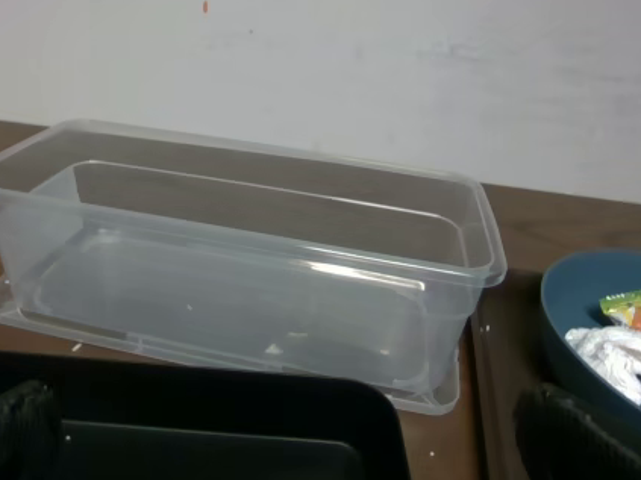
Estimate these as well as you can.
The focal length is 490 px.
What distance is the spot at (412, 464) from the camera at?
0.271 meters from the camera.
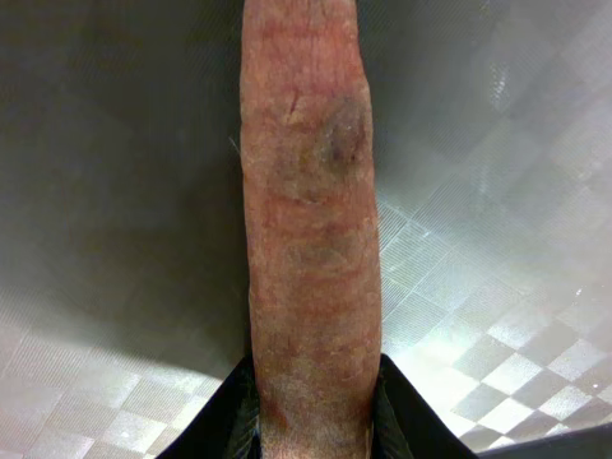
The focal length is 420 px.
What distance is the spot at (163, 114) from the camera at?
0.066 meters from the camera.
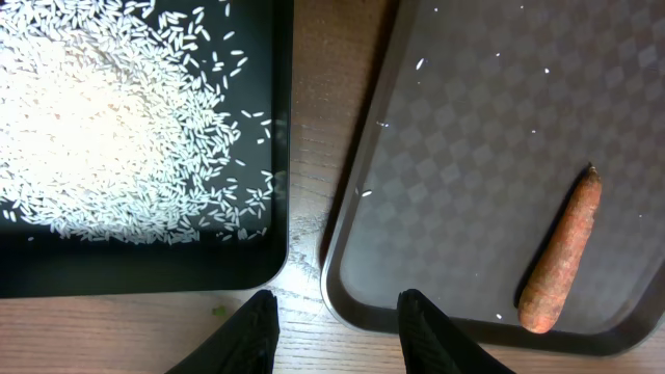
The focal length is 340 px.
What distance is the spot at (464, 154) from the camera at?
0.223 meters from the camera.
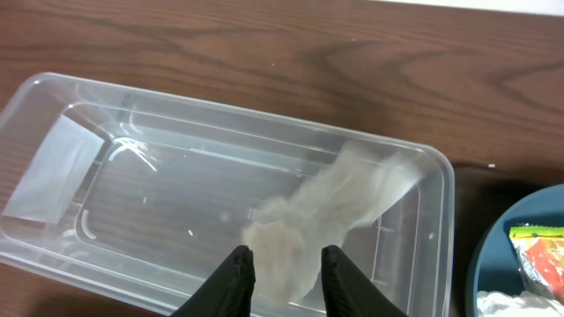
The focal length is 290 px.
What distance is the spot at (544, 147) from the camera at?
0.280 meters from the camera.
